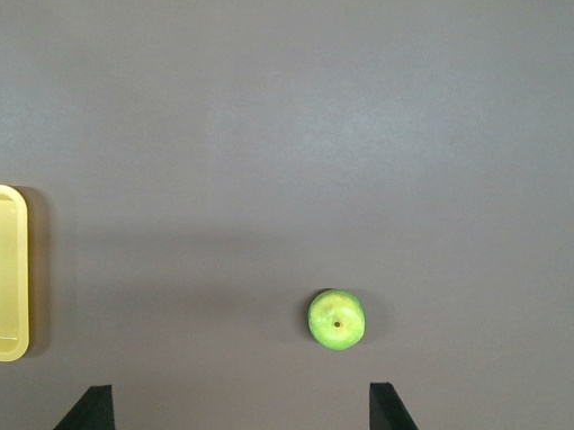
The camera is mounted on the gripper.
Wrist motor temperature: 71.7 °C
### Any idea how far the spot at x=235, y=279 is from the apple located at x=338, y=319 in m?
0.161 m

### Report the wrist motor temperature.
71.7 °C

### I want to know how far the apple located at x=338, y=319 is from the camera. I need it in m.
0.590 m

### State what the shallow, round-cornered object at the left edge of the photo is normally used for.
It looks like a tray or shallow container, normally used for holding things.

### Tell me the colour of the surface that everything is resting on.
The surface is grey.

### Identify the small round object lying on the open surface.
It looks like a green apple.

